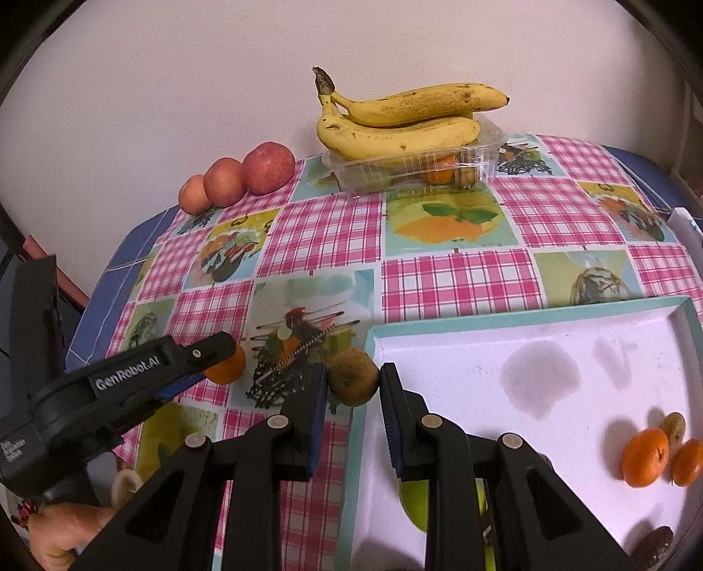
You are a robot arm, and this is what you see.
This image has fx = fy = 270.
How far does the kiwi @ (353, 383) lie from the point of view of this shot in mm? 114 mm
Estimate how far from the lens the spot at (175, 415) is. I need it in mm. 197 mm
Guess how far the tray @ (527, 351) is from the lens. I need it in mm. 148 mm
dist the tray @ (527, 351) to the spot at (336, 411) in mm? 134 mm
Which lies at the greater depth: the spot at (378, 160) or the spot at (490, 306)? The spot at (378, 160)
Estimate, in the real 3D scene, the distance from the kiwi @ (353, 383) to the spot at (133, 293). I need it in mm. 428 mm
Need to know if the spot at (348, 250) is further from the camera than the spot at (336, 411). Yes
